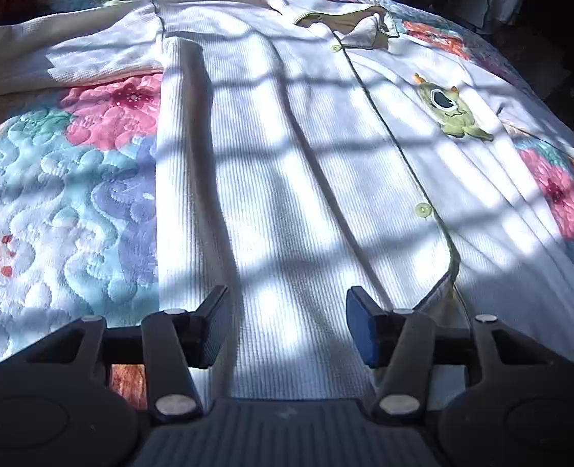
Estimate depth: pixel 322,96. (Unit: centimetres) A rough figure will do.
Approx. 43 centimetres.
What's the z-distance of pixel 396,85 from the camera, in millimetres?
Approx. 485 millimetres.
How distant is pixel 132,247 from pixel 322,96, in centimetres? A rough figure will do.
Approx. 28 centimetres.
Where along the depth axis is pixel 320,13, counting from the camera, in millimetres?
Approx. 543 millimetres.
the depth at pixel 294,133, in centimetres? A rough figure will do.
Approx. 36 centimetres.
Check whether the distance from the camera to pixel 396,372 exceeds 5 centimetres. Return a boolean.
True
